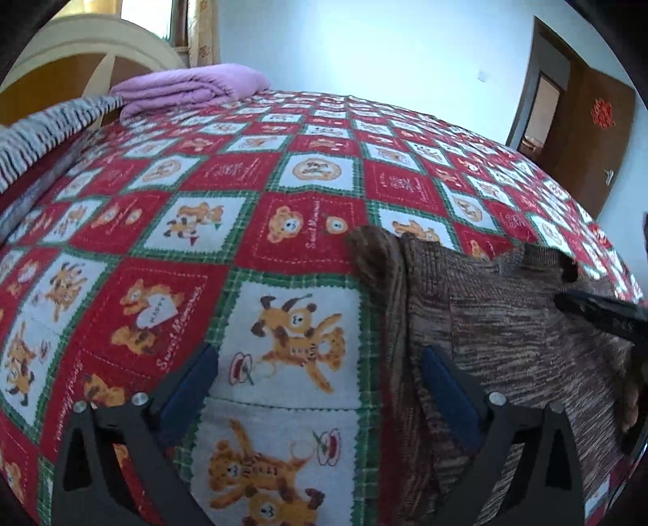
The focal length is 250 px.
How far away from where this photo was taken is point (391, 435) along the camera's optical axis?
94 mm

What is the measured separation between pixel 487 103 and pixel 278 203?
230.3cm

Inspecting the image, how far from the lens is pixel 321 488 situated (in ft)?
0.247

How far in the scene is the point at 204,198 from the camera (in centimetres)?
20.8

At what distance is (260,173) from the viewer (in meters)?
0.242

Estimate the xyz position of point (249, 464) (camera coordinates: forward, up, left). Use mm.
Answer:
(80, -80, 29)

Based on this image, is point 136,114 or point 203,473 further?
point 136,114

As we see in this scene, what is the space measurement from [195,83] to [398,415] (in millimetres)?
848

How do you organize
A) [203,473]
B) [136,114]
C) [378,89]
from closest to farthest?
[203,473] < [136,114] < [378,89]

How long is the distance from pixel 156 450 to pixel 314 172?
0.260 meters

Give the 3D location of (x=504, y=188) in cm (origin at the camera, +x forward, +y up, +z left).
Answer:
(34.7, 16.5, -35.5)

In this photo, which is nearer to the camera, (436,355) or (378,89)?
(436,355)

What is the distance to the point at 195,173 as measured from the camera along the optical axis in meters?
0.242

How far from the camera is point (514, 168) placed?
19.59 inches

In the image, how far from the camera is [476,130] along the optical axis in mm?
1519

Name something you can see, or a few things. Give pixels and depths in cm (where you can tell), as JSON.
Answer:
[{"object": "brown door", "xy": [587, 133]}, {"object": "folded purple blanket", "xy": [186, 86], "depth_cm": 50.2}]

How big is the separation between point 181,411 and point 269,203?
17.8 cm

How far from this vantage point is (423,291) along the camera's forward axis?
0.433ft
